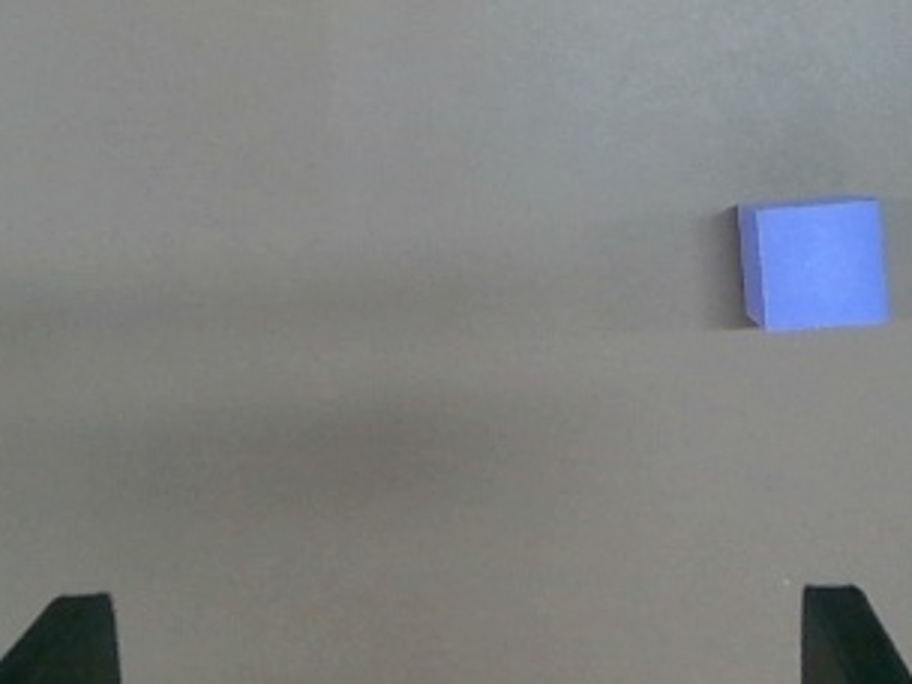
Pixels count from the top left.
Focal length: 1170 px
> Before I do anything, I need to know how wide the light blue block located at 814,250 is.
6.6 cm
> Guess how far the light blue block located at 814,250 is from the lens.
56.3 cm
